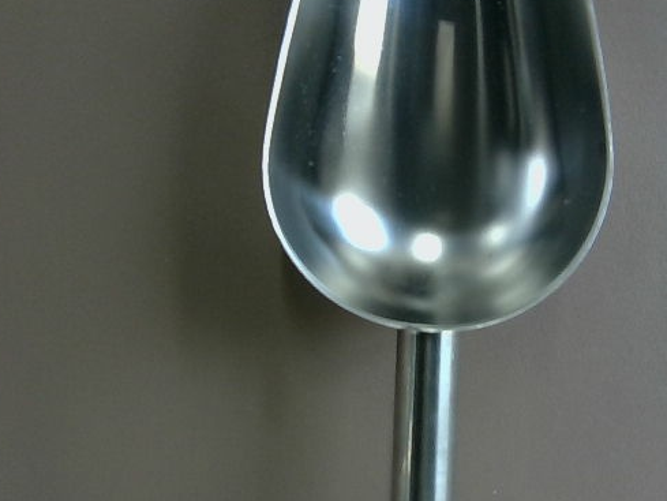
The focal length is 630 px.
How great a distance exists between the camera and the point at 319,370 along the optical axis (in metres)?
0.227

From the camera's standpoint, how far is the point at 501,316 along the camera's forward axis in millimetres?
179

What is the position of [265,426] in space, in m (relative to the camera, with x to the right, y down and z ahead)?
(-0.025, 0.064, 0.230)

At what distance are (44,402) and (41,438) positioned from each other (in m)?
0.014

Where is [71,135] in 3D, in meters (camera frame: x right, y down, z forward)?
(-0.094, -0.041, 0.236)

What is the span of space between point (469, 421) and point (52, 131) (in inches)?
7.20

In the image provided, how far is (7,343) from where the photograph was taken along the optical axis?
241 millimetres

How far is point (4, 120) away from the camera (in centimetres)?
23.9

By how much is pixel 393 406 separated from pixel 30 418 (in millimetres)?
135

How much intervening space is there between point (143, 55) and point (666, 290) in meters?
0.201

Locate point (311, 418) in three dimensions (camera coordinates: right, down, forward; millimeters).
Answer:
(-8, 61, 228)

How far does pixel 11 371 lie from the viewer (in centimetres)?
24.1

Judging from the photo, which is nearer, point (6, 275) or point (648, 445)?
point (648, 445)

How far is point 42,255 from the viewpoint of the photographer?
23.8 centimetres

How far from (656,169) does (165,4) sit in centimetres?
18.0

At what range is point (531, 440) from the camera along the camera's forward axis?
0.715 feet

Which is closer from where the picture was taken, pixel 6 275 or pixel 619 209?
pixel 619 209

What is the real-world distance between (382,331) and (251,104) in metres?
0.093

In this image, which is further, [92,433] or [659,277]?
[92,433]

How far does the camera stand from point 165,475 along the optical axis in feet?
0.771

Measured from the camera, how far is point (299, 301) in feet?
0.745
